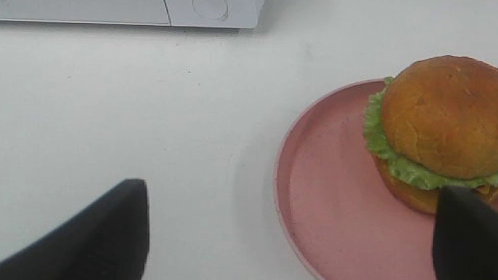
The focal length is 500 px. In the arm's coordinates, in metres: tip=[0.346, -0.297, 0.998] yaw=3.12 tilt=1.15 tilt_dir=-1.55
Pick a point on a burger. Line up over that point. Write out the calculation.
Burger: pixel (451, 132)
Where the gripper would land: below the picture
Gap right in the picture ≈ 0.085 m
Gap up in the picture ≈ 0.127 m
Picture right, in the arm's axes = (cos(yaw), sin(yaw)) = (cos(3.12), sin(3.12)) = (-1.000, 0.022)
Picture up, in the arm's axes = (-sin(yaw), cos(yaw)) = (-0.022, -1.000)
Move = gap right · picture right + gap up · picture up = 0.085 · (-1.000, 0.022) + 0.127 · (-0.022, -1.000) = (-0.088, -0.125) m
Target = tip + move = (0.346, -0.297) + (-0.088, -0.125) = (0.258, -0.422) m
Distance to move = √((-0.088)² + (-0.125)²) = 0.153 m
Lined up already (within 0.02 m)? 0.153 ≥ 0.02, so no
